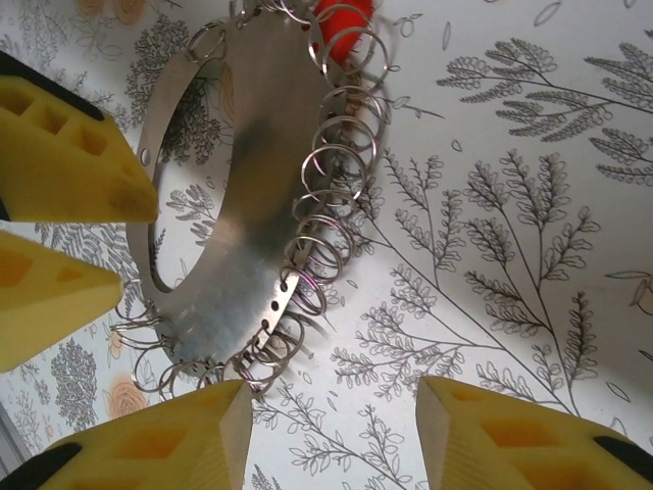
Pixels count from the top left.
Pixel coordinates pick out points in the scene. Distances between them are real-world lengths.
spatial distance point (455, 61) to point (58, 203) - 0.15 m
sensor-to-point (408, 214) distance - 0.14 m
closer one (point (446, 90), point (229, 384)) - point (229, 384)
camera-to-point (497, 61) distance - 0.12 m
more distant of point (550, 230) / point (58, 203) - point (58, 203)
